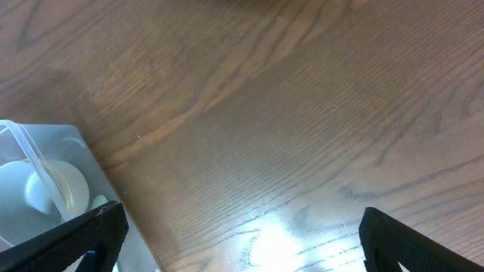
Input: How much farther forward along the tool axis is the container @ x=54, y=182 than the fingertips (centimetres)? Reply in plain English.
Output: Along where the gripper points, the separation between its tips and the container is 15.8 cm.
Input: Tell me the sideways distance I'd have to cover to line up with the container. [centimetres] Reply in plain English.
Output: To be in line with the container, the fingertips should slide 21.4 cm left.
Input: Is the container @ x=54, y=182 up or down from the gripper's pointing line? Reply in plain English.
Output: To aim directly at the container @ x=54, y=182, the end effector must shift, in its own frame, down.
